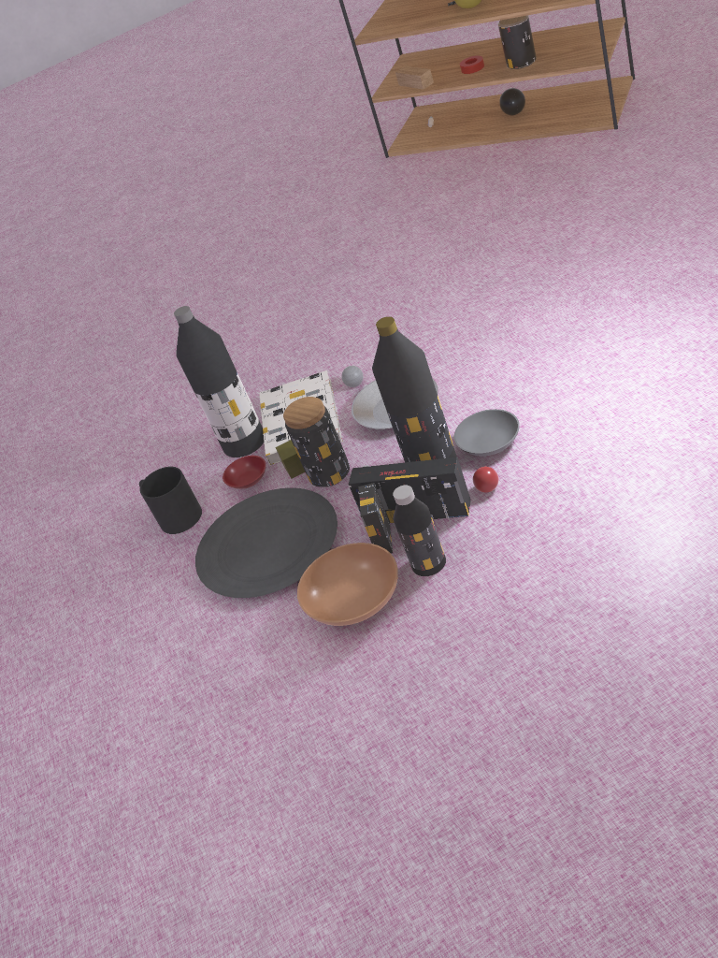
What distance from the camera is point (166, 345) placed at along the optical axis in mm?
2448

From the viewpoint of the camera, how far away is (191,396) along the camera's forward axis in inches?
89.00

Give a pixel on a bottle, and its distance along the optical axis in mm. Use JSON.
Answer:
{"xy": [418, 533], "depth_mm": 1614}

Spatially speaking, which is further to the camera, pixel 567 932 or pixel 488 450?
pixel 488 450

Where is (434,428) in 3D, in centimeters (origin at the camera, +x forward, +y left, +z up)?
(175.8, -12.4, 8.4)

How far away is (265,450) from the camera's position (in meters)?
2.003

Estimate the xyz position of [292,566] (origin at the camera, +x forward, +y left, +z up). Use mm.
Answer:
(1771, 111, -145)

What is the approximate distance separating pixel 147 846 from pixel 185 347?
33.74 inches

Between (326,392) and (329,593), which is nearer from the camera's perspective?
(329,593)

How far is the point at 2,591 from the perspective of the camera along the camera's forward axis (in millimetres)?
1960

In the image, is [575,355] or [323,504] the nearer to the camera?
[323,504]

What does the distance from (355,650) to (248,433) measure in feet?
1.896

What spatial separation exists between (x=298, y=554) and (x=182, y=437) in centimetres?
49.0

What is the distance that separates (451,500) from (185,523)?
50.3 centimetres

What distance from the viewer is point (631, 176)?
2.396 meters

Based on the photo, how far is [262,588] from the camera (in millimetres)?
1745

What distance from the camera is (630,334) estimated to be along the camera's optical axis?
6.480 feet

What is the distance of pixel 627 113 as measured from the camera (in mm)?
2623
